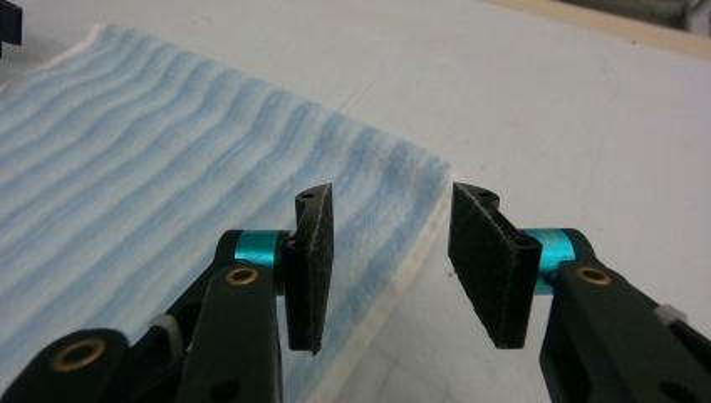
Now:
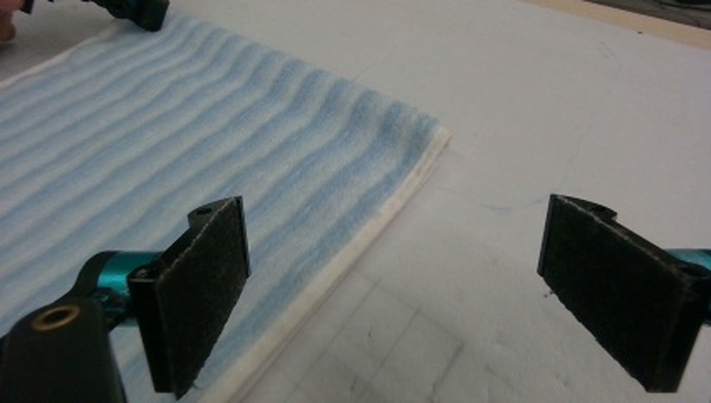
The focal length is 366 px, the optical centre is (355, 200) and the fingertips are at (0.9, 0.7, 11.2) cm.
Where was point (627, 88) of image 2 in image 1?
[632, 106]
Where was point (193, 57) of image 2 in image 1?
[157, 88]
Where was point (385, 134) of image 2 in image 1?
[391, 180]
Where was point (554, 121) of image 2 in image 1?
[563, 149]
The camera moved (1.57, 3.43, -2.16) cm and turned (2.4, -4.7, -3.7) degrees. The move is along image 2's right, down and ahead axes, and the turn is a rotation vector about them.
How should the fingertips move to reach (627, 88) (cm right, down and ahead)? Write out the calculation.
In image 1: (632, 106)
Lens distortion: small
With the camera's turn undone = (632, 106) rotated by (-2.4, 4.7, 3.7) degrees = (685, 136)
Parallax in x = 685 − 627 = 58 px
Pixels from centre = 685 − 355 = 330 px
Depth = (focal length × move right − pixels from centre × move ahead) ÷ parallax = (366 × 1.57 − 330 × (-2.16)) ÷ 58 = (574.62 − (-712.8)) ÷ 58 = 1287.42 ÷ 58 = 22.2 cm
Right of the camera ≈ 16.8 cm
Down from the camera ≈ -6.9 cm
From the fingertips = (right, down, depth) − fingertips = (16.8, -6.9, 22.2) − (0.9, 0.7, 11.2) = (15.9, -7.6, 11.0) cm
Between the fingers? no
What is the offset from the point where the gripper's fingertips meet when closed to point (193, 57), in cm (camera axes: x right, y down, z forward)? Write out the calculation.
In image 1: (157, 88)
Lens distortion: small
With the camera's turn undone = (157, 88) rotated by (-2.4, 4.7, 3.7) degrees = (203, 98)
Parallax in y = 98 − 57 = 41 px
Pixels from centre = 98 − 200 = -102 px
Depth = (focal length × move down − pixels from centre × move ahead) ÷ parallax = (366 × 3.43 − (-102) × (-2.16)) ÷ 41 = (1255.38 − 220.32) ÷ 41 = 1035.06 ÷ 41 = 25.2 cm
Right of the camera = (x − centre x) × depth ÷ focal length = (193 − 355) × 25.2 ÷ 366 = -11.2 cm
Down from the camera = (y − centre y) × depth ÷ focal length = (57 − 200) × 25.2 ÷ 366 = -9.8 cm
From the fingertips = (right, down, depth) − fingertips = (-11.2, -9.8, 25.2) − (0.9, 0.7, 11.2) = (-12.1, -10.5, 14.0) cm
Between the fingers? no
